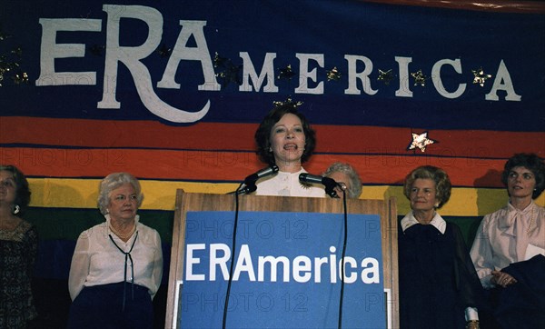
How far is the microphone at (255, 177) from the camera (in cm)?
195.2
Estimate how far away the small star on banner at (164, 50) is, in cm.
394.5
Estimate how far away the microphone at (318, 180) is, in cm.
196.8
